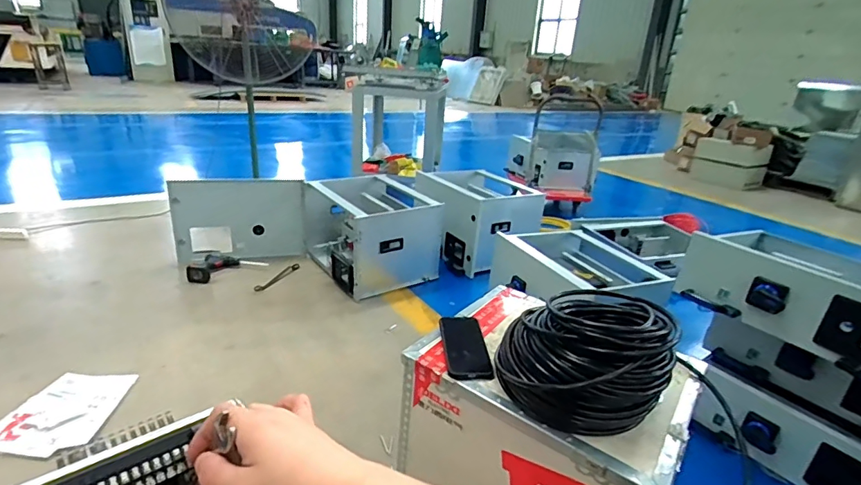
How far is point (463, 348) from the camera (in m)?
0.848
